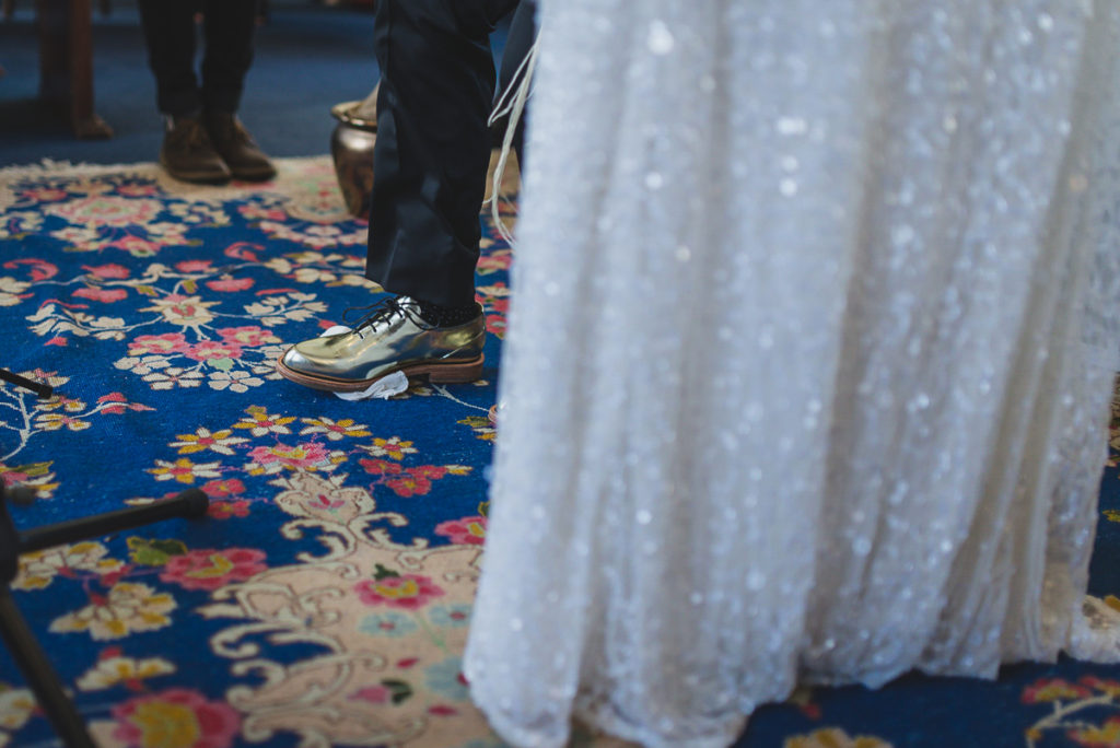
[request] Next: overall length of the gold metallic dress shoe. (Unit: m) Tell me briefly.
[reply] Maybe 0.29 metres.
[request] What is the longest dimension of the metal urn? (Unit: m) Tell me briefly.
[reply] 0.21 metres end to end.
[request] Can you estimate how wide the gold metallic dress shoe actually is? (Unit: m) Tell me briefly.
[reply] Somewhere near 0.10 metres.
[request] Please, the length of the shoe sole at (409, 371)? (Unit: m) Tell me briefly.
[reply] around 0.28 metres
[request] What's the straight distance from the brown leather boot at (237, 148) over to the gold metallic dress shoe at (388, 349)? (Unit: m) Tell me briefly.
[reply] Looks like 1.18 metres.
